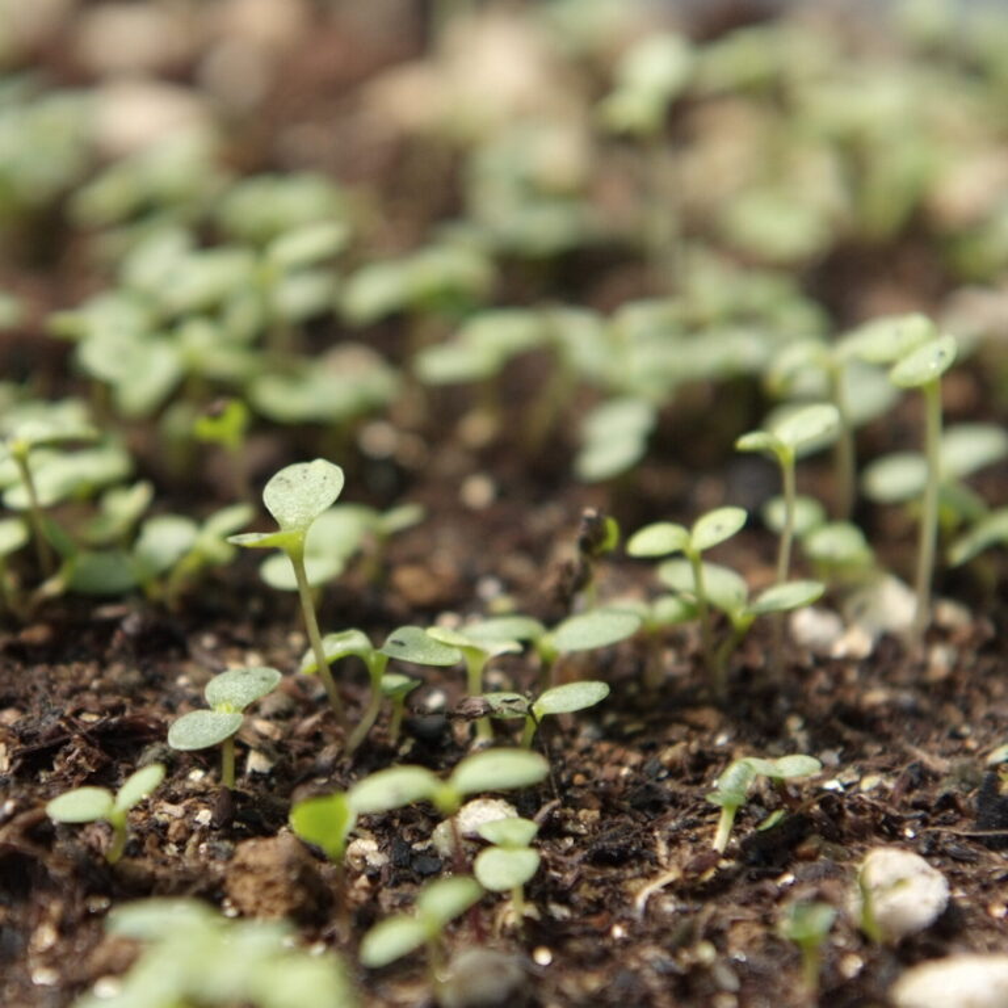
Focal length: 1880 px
Query: the depth at the small sprout at pixel [295, 524]?
Result: Close to 0.147 metres.
Query: How far away from the viewer does the leaf at pixel [498, 771] sit?
Result: Maybe 0.134 metres.
Query: So how far away from us is the plant stem at pixel [928, 512] in this picture?
Result: Approximately 0.167 metres.
Query: Does the point at [751, 827] appear closer to the camera than the point at [418, 410] in this picture? (yes/no)
Result: yes
Query: Depth reading at the blurred seedling at pixel [920, 373]?
Result: 0.154 metres.
Query: Now find how far the plant stem at pixel [928, 512] is from the leaf at pixel [498, 771].
Result: ~0.054 metres
Query: How far does the point at [45, 676] lie from the point of view of this shot?
Result: The point at [45, 676] sits about 0.162 metres away.
